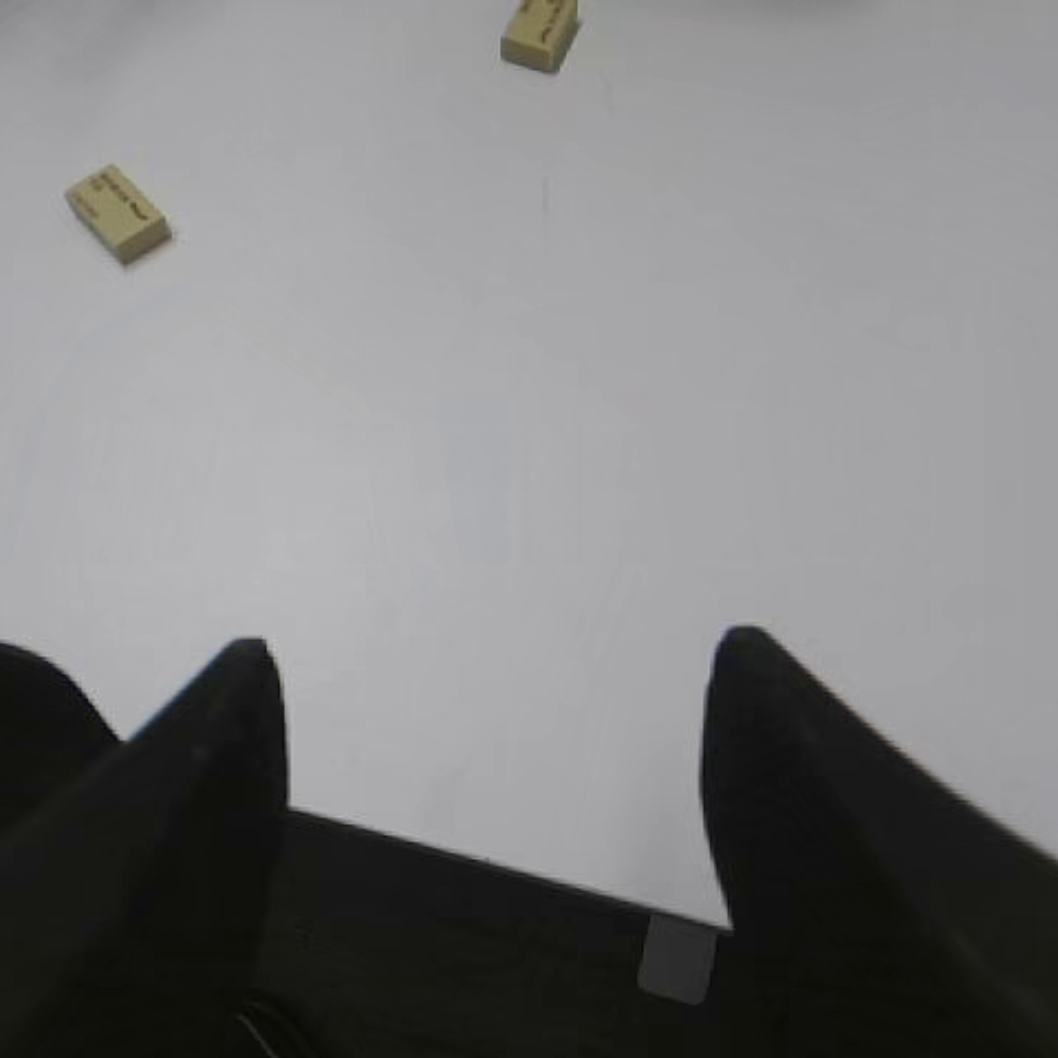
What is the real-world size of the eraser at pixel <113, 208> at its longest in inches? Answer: 1.3 in.
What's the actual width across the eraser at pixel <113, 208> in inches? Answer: 0.9 in.
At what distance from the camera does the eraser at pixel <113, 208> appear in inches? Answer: 14.9 in.
